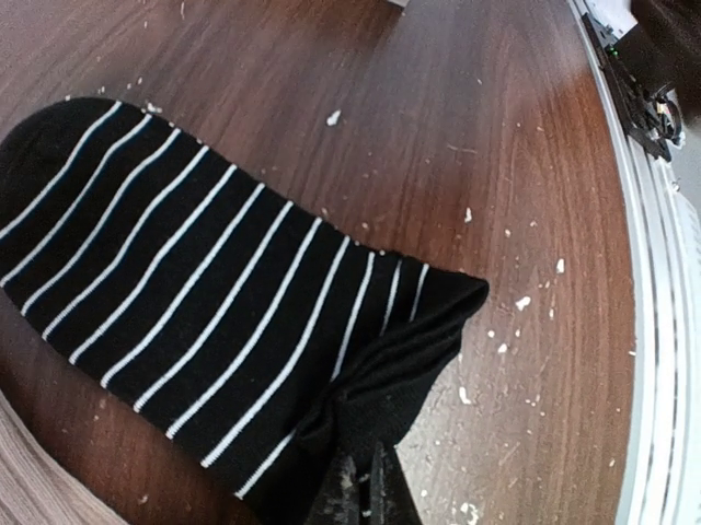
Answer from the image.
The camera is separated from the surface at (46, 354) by 8 centimetres.
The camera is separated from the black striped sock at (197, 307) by 9 centimetres.
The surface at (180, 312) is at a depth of 9 centimetres.
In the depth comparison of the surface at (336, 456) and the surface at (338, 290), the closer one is the surface at (336, 456).
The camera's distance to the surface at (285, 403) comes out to 9 centimetres.
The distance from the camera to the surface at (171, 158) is 10 centimetres.
